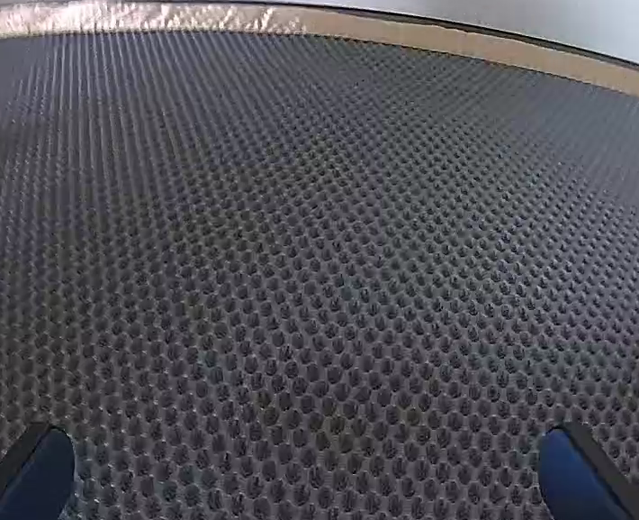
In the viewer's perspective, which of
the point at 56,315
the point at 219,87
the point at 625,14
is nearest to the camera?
the point at 56,315

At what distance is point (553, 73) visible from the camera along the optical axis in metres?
0.338

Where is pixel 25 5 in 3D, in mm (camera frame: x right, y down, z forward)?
(-245, -215, 384)

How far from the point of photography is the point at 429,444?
0.499ft

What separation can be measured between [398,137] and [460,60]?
0.368ft

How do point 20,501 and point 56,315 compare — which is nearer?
point 20,501

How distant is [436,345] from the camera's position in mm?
177

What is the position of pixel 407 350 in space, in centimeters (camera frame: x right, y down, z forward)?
(2.8, 2.9, 17.6)

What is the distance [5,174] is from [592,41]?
409 millimetres

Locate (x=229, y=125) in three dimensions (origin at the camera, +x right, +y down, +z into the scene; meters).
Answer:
(-0.044, -0.066, 0.264)

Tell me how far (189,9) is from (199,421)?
1.038ft

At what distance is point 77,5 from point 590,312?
0.406 metres

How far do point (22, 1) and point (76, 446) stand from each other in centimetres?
44.0

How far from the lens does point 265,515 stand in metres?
0.134

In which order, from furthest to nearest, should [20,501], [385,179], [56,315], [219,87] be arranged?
[219,87], [385,179], [56,315], [20,501]

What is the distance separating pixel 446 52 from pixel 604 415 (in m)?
0.261

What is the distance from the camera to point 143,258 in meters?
0.197

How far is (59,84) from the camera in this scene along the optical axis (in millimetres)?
294

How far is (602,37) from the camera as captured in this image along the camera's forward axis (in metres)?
0.368

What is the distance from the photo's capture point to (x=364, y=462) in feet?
0.481

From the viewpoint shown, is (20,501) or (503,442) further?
(503,442)

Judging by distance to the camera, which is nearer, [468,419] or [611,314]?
[468,419]

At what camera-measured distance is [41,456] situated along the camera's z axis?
89mm
